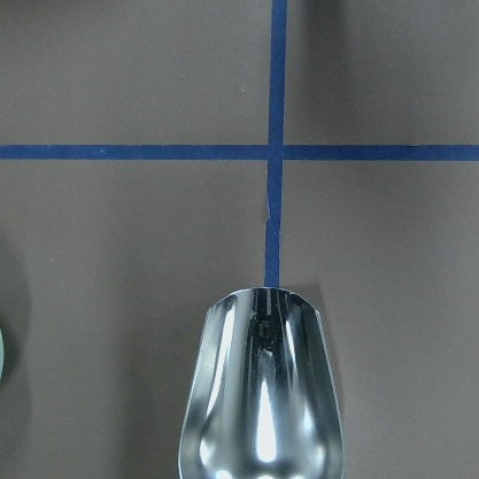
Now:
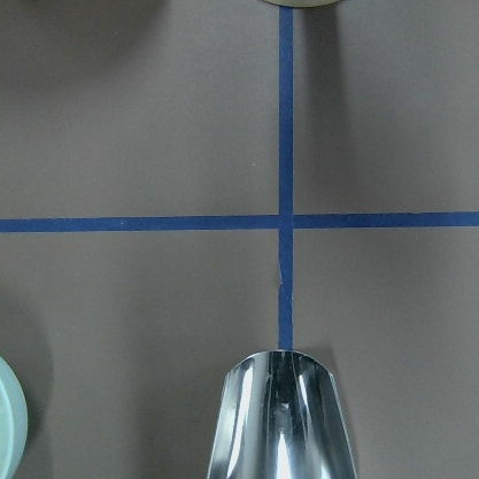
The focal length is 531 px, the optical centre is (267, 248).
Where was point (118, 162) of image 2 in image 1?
[98, 85]
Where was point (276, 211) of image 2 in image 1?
[265, 141]
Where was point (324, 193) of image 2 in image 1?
[317, 122]
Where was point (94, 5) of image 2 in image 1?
out of view
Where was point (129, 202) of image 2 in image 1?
[109, 129]
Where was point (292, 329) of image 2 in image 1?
[279, 265]
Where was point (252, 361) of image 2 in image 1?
[234, 298]
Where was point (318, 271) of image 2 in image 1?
[308, 206]
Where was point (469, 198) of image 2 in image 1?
[472, 130]
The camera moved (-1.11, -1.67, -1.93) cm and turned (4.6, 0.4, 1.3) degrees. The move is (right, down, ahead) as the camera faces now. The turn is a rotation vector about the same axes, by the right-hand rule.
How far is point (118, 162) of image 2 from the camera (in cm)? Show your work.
Match in image 1: (98, 85)
Lens distortion: small
With the camera's turn undone = (98, 85) rotated by (-4.6, -0.4, -1.3) degrees = (94, 134)
Parallax in y = 134 − 162 = -28 px
Pixels from centre = 134 − 248 = -114 px
Depth = (focal length × move down − pixels from centre × move ahead) ÷ parallax = (531 × (-1.67) − (-114) × (-1.93)) ÷ (-28) = (-886.77 − 220.02) ÷ (-28) = -1106.79 ÷ (-28) = 39.5 cm
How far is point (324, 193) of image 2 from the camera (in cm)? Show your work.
Match in image 1: (317, 122)
Lens distortion: small
With the camera's turn undone = (317, 122) rotated by (-4.6, -0.4, -1.3) degrees = (310, 165)
Parallax in y = 165 − 193 = -28 px
Pixels from centre = 165 − 248 = -83 px
Depth = (focal length × move down − pixels from centre × move ahead) ÷ parallax = (531 × (-1.67) − (-83) × (-1.93)) ÷ (-28) = (-886.77 − 160.19) ÷ (-28) = -1046.96 ÷ (-28) = 37.4 cm
